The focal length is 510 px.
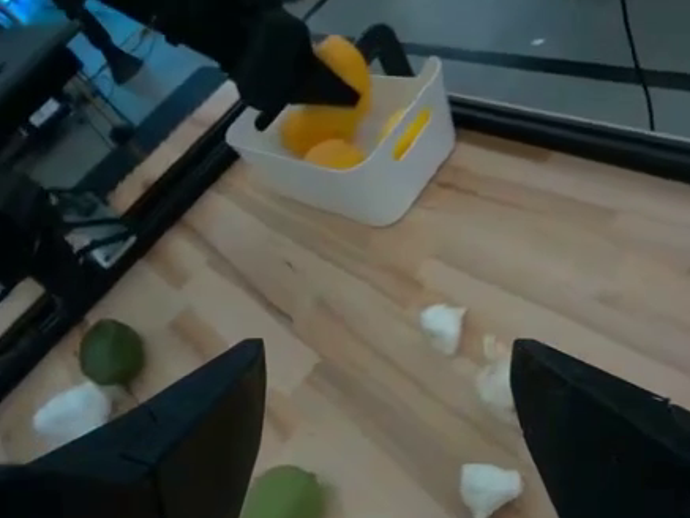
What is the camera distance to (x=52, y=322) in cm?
57.0

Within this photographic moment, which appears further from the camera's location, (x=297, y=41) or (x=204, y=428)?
(x=297, y=41)

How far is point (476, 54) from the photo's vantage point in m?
2.028

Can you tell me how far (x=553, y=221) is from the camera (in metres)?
0.386

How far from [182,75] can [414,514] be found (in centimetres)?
328.7

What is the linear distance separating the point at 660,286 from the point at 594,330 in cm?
5.0

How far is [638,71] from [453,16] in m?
0.931

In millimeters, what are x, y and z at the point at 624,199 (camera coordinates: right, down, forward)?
(202, -43, 370)

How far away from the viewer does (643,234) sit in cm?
34.8

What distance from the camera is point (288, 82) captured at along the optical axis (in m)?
0.339

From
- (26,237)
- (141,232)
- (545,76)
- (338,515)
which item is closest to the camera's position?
(338,515)

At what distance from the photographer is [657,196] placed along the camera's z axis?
360 mm

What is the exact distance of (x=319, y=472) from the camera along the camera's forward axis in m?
0.348

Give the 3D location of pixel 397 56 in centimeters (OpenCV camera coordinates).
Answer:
(6.1, -24.0, 61.2)

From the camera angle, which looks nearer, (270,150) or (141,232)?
(270,150)

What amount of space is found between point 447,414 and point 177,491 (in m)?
0.292

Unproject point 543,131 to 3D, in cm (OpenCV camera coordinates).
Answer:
(16.4, -10.5, 42.5)

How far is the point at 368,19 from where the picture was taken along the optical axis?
2601mm

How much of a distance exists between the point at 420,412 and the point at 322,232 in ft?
0.686

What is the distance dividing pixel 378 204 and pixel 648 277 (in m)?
0.207

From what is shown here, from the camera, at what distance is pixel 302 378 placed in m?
0.401

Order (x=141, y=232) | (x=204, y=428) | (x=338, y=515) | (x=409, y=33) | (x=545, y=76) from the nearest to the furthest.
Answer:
(x=204, y=428) < (x=338, y=515) < (x=141, y=232) < (x=545, y=76) < (x=409, y=33)
